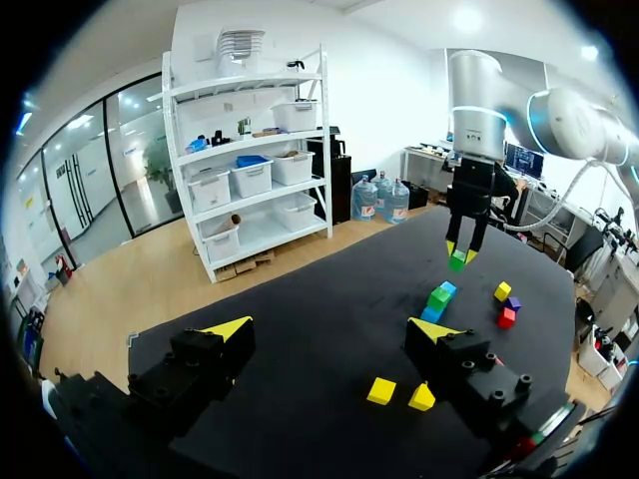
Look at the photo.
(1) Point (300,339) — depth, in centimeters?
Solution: Depth: 33.1 centimeters.
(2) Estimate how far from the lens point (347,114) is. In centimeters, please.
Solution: About 194.8 centimeters from the camera.
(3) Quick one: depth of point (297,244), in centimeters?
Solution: Depth: 184.6 centimeters.
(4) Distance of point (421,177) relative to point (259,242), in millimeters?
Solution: I get 2476 millimeters.
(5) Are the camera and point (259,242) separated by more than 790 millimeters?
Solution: Yes.
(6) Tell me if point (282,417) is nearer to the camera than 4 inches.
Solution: No.
